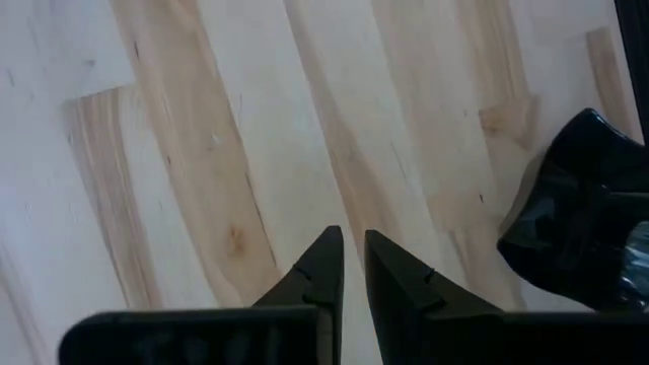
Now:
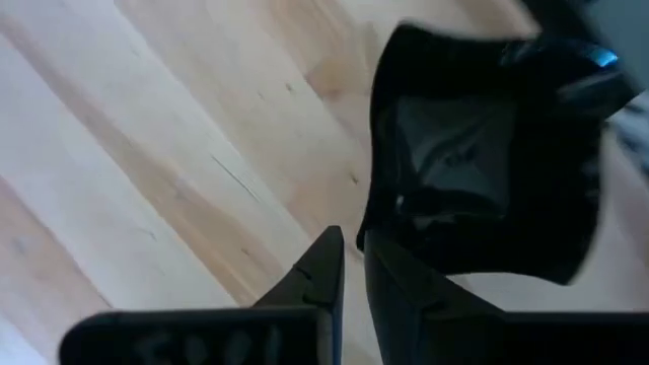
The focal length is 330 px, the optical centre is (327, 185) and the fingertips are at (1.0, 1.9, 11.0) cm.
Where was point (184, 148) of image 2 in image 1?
[371, 125]
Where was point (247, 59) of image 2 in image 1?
[445, 80]
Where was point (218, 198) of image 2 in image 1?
[380, 172]
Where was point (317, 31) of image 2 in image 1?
[501, 84]
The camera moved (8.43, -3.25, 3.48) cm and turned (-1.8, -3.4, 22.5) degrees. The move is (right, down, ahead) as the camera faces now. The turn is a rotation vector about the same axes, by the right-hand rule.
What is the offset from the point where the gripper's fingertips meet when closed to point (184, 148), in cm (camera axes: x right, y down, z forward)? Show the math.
Match in image 1: (371, 125)
Lens distortion: small
Without the rotation = (371, 125) rotated by (1.8, 3.4, -22.5) degrees = (362, 98)
Disparity in x = 362 - 184 = 178 px
Pixels from centre = 362 - 327 = 35 px
Depth = (focal length * move right - pixels from centre * move ahead) / disparity = (330 * 8.43 - 35 * 3.48) / 178 = (2781.9 - 121.8) / 178 = 2660.1 / 178 = 14.9 cm
Right of the camera = (x - centre x) * depth / focal length = (184 - 327) * 14.9 / 330 = -6.5 cm
Down from the camera = (y - centre y) * depth / focal length = (148 - 185) * 14.9 / 330 = -1.7 cm
Offset = (right, down, depth) - fingertips = (-6.5, -1.7, 14.9) - (1.0, 1.9, 11.0) = (-7.5, -3.6, 3.9) cm
Is that point where the fingertips would close? no
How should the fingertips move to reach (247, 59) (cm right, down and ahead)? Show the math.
Match in image 1: (445, 80)
Lens distortion: small
Without the rotation = (445, 80) rotated by (1.8, 3.4, -22.5) degrees = (415, 24)
Disparity in x = 415 - 247 = 168 px
Pixels from centre = 415 - 327 = 88 px
Depth = (focal length * move right - pixels from centre * move ahead) / disparity = (330 * 8.43 - 88 * 3.48) / 168 = (2781.9 - 306.24) / 168 = 2475.66 / 168 = 14.7 cm
Right of the camera = (x - centre x) * depth / focal length = (247 - 327) * 14.7 / 330 = -3.6 cm
Down from the camera = (y - centre y) * depth / focal length = (59 - 185) * 14.7 / 330 = -5.6 cm
Offset = (right, down, depth) - fingertips = (-3.6, -5.6, 14.7) - (1.0, 1.9, 11.0) = (-4.6, -7.5, 3.7) cm
Is that point where the fingertips would close? no
